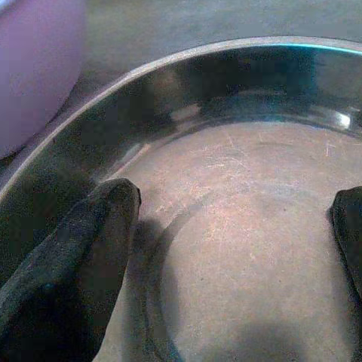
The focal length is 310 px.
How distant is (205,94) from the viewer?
4.66 inches

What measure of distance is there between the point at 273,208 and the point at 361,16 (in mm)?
111

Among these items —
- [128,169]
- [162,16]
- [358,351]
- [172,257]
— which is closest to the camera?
[358,351]

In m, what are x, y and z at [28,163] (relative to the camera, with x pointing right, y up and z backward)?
(-0.048, 0.006, -0.100)

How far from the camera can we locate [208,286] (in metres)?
0.092

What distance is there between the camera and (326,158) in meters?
0.107

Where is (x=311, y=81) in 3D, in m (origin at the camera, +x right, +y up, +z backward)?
(0.047, 0.036, -0.106)

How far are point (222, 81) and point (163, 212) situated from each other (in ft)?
0.178

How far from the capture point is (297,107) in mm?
113

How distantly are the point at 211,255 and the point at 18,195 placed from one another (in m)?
0.064

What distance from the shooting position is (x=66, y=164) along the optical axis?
0.112 metres

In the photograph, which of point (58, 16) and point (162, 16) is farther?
point (162, 16)

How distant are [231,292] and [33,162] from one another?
0.074m

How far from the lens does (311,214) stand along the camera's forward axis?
0.099 meters

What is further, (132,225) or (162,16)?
(162,16)

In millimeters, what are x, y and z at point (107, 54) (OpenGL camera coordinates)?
(-39, 67, -164)

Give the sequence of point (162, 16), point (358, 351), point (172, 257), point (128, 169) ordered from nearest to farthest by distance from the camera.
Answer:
point (358, 351)
point (172, 257)
point (128, 169)
point (162, 16)

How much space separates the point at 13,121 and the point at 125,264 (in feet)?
0.224

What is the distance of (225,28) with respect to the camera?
15.5 centimetres

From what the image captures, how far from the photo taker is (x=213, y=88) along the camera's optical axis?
11.7cm

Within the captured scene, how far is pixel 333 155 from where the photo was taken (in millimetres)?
106

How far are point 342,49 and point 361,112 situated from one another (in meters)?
0.024
